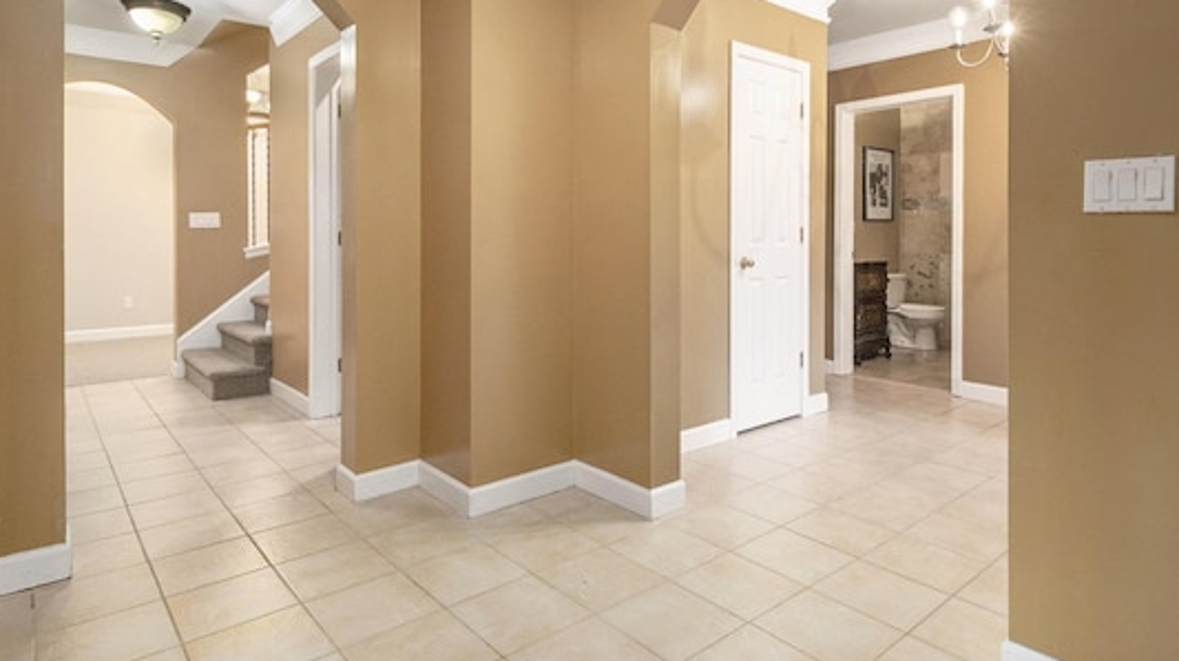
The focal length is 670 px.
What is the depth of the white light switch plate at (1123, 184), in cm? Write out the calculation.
Endpoints: (1082, 184), (1175, 184)
Real size ≈ 21.6 cm
Size in the image = 1175 − 1082 = 93 px
Distance from the camera = focal length × real size / size in the image = 670 × 21.6 / 93 = 155.6 cm
